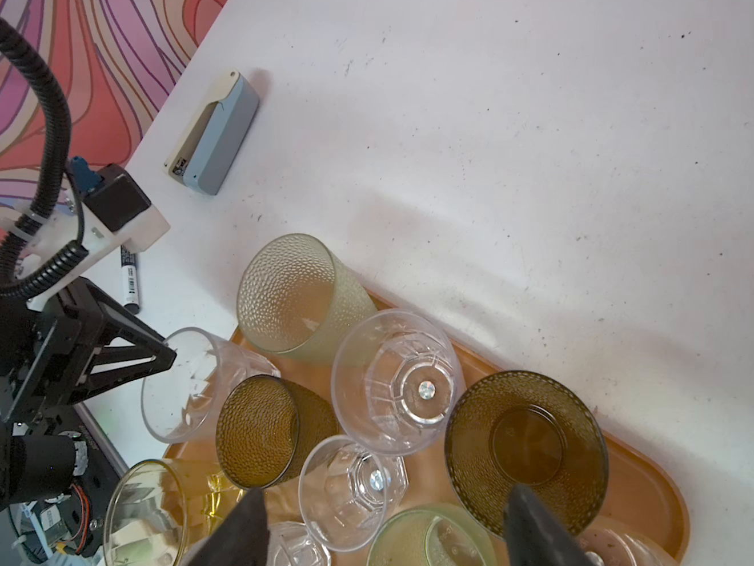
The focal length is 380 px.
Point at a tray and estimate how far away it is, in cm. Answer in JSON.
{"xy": [644, 501], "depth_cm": 24.3}
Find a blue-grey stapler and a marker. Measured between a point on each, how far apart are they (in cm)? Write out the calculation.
Blue-grey stapler: pixel (202, 158), depth ≈ 46.6 cm
Marker: pixel (129, 272), depth ≈ 49.4 cm
Offset in the image plane ≈ 16.7 cm
Depth offset = 49.4 - 46.6 = 2.8 cm
Straight-line distance = √(offset in the image plane² + depth offset²) = √(16.7² + 2.8²) = 16.9 cm
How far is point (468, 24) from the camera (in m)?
0.409
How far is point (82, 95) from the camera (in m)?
0.566
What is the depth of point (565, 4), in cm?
37.0
